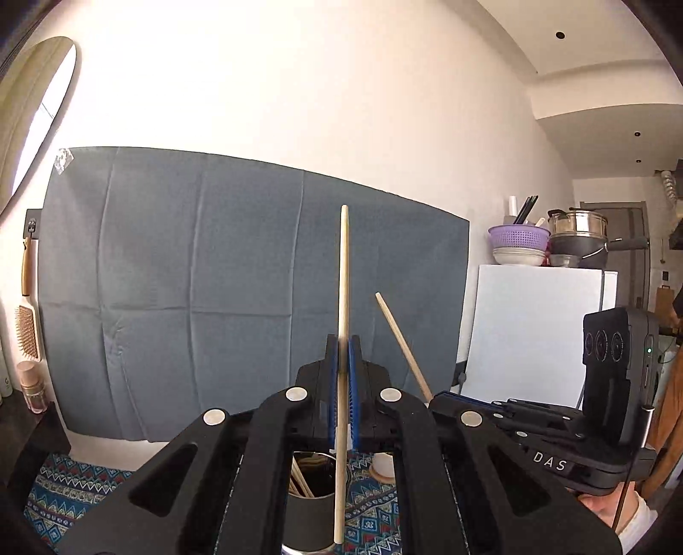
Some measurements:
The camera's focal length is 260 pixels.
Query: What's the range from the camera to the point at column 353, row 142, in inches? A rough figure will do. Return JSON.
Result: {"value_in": 23}
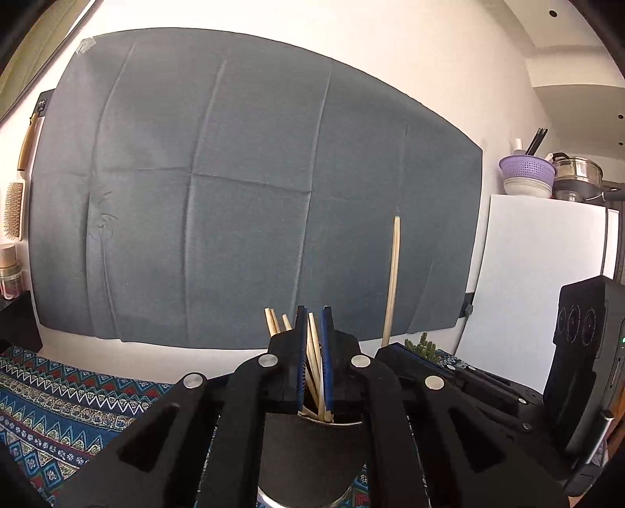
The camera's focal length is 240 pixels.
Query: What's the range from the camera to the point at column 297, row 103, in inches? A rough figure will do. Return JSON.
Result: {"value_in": 15}
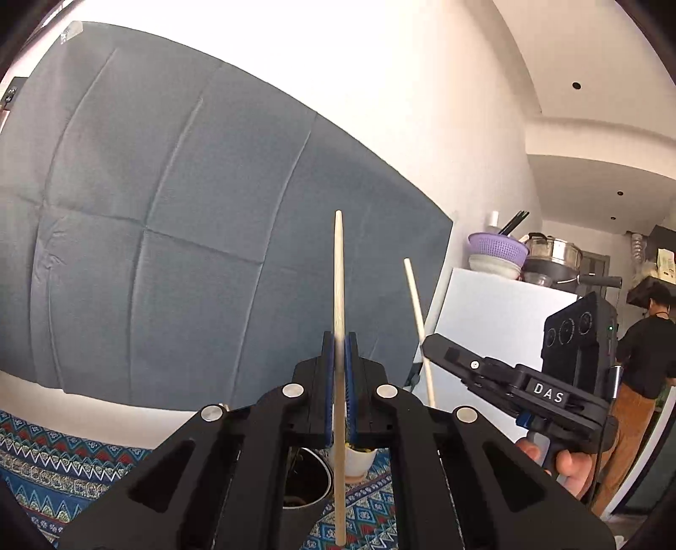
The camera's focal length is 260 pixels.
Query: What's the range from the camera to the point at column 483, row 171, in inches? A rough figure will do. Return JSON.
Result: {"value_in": 37}
